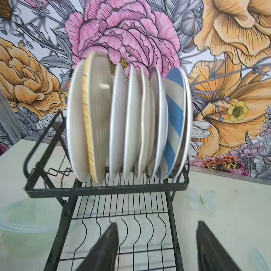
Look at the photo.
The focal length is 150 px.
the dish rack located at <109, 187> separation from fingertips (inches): 6.8
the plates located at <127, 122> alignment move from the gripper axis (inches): left by 1.4; up by 0.9
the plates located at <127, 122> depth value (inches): 7.8
